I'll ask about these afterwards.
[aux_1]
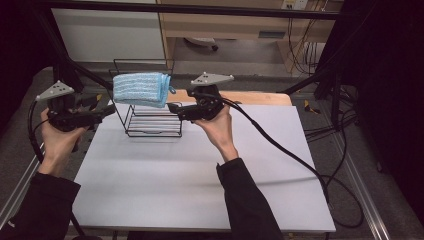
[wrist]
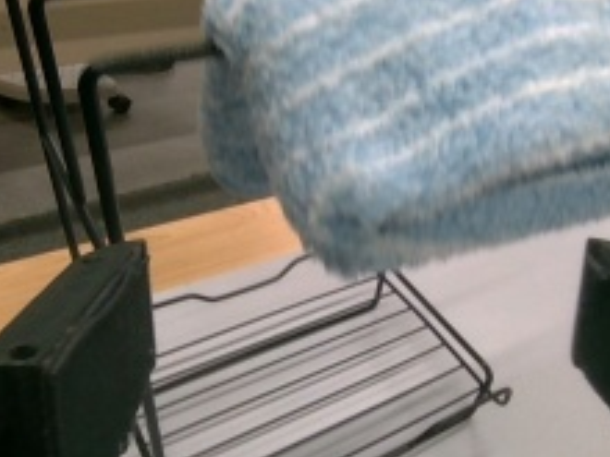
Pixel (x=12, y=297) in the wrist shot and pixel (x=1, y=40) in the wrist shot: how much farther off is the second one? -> By about 0.810 meters.
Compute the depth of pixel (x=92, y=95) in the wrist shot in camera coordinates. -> 0.134 meters from the camera.
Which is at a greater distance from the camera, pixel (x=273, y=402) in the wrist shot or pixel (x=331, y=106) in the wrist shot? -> Pixel (x=273, y=402) in the wrist shot is further away.
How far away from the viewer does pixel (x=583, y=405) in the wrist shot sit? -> Around 0.396 meters.
